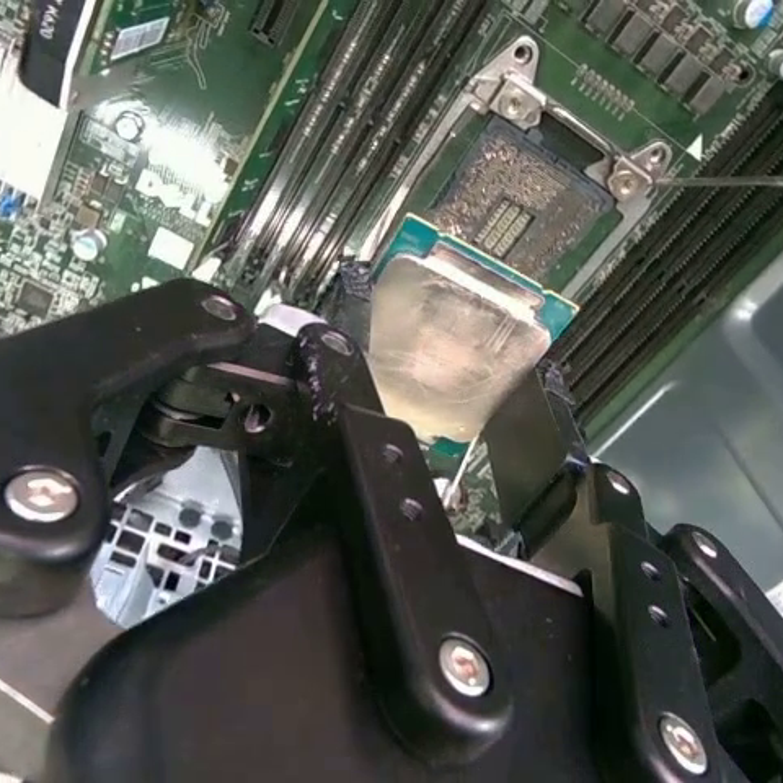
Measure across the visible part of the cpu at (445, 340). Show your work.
Real span ≈ 4.0 cm
Edges: (371, 296), (515, 382)
Span in pixels = √((515 − 371)² + (382 − 296)²) = 168 px
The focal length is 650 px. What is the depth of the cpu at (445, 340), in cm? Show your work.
Depth = focal length × real span / span in pixels = 650 × 4.0 / 168 = 15.5 cm
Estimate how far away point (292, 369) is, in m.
0.11
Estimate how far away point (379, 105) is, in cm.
19.9
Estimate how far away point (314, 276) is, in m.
0.23
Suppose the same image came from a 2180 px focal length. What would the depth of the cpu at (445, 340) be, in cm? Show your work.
Depth = focal length × real span / span in pixels = 2180 × 4.0 / 168 = 51.9 cm
